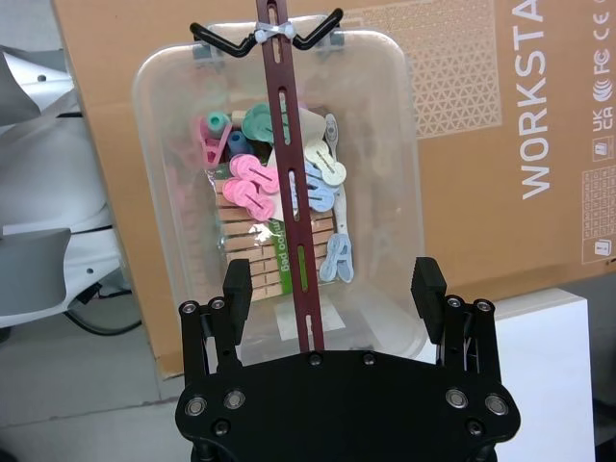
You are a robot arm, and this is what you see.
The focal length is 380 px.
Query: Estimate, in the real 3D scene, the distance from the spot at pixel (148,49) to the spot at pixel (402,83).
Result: about 0.269 meters
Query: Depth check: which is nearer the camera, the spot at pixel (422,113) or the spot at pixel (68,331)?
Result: the spot at pixel (422,113)
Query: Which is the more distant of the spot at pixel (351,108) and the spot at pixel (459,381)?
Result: the spot at pixel (351,108)
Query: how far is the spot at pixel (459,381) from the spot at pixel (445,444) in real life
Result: about 0.021 meters
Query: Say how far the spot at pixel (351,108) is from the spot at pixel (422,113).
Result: about 0.084 meters
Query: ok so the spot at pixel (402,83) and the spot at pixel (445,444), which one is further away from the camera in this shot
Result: the spot at pixel (402,83)
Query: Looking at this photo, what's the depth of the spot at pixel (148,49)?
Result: about 0.384 meters
